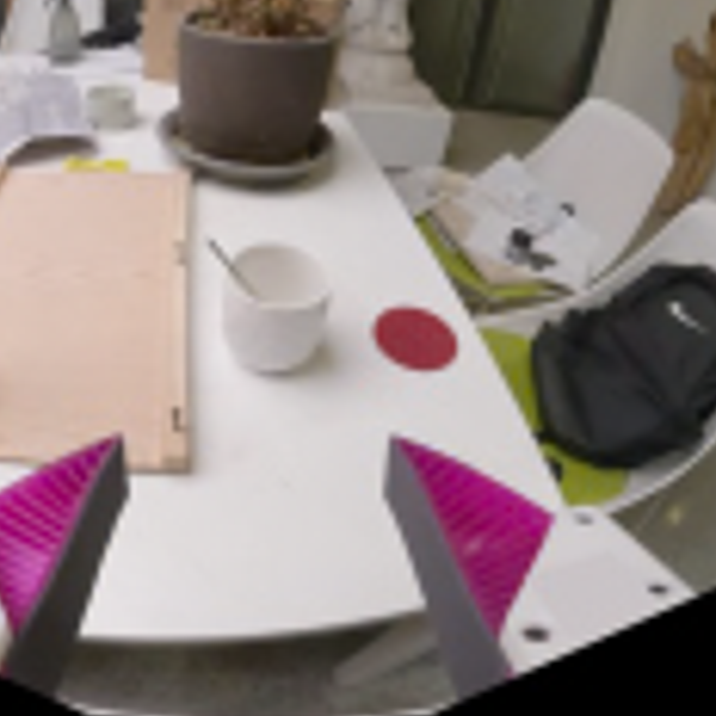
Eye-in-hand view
In this picture, how far from the camera is the point at (632, 126) in cm? Return JSON. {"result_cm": 116.4}
What is the distance between the camera and the potted plant seen at (256, 21) in cm? Return JSON. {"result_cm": 59.1}
Is it the point at (212, 367) or the point at (428, 194) that's closer to the camera? Return JSON. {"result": "point at (212, 367)"}
Please report the distance between the lens and the point at (268, 268). [cm] Return JSON. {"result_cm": 47.9}
Estimate the distance between the camera and the point at (367, 595). [cm] Return JSON. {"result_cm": 35.8}
